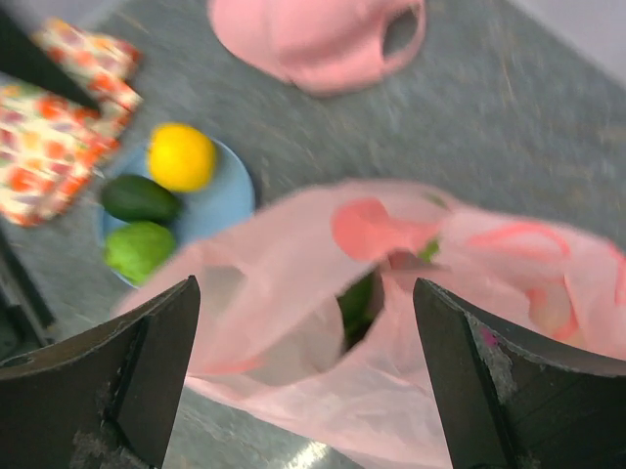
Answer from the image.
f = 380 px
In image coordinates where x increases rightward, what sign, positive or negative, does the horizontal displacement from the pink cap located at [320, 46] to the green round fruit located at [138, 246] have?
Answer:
negative
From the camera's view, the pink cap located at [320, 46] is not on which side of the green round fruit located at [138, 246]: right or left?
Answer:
left
